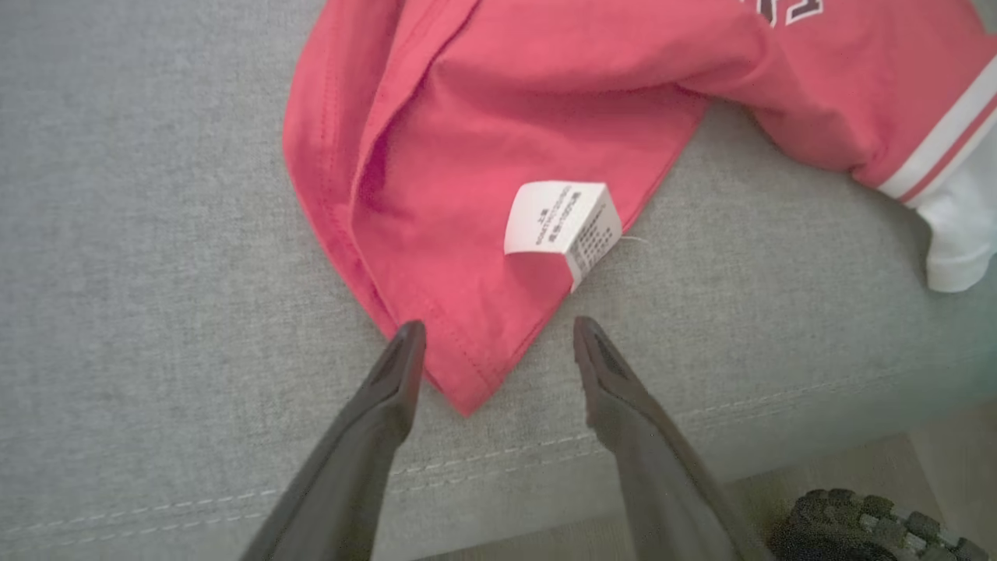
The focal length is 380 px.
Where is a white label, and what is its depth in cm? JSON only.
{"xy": [562, 215], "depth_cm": 11.1}
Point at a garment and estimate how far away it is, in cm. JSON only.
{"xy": [465, 98], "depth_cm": 12.6}
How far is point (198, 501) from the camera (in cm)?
11.3
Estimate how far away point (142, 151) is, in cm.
12.8
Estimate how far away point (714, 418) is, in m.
0.14
